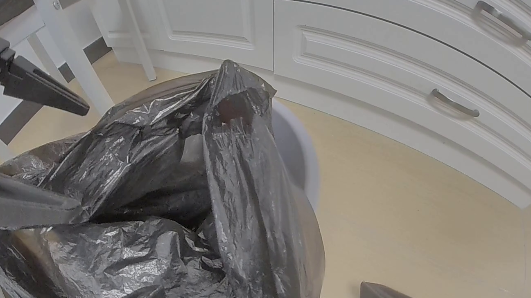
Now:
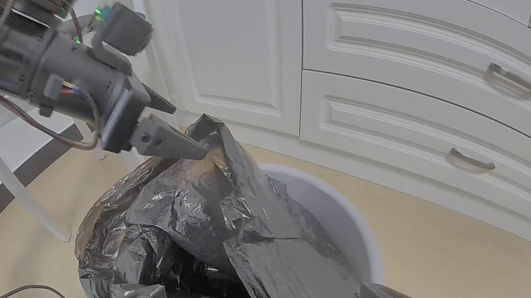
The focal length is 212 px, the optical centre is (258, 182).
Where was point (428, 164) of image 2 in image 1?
[408, 105]
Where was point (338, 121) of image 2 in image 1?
[313, 54]
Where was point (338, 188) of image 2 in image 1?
[313, 126]
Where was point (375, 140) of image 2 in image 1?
[352, 76]
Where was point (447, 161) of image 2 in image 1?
[428, 102]
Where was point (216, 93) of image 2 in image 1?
[188, 29]
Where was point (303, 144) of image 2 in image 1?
[279, 80]
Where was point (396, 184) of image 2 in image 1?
[374, 125]
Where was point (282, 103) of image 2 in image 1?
[255, 35]
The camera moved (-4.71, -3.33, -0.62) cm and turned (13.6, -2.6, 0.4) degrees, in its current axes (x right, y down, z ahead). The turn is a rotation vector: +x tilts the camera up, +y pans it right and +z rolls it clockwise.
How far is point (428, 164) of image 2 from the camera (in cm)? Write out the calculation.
In image 1: (408, 105)
Lens distortion: too large to triangulate
Depth ≈ 39.1 cm
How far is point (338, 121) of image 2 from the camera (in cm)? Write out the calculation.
In image 1: (313, 54)
Lens distortion: too large to triangulate
Depth ≈ 45.2 cm
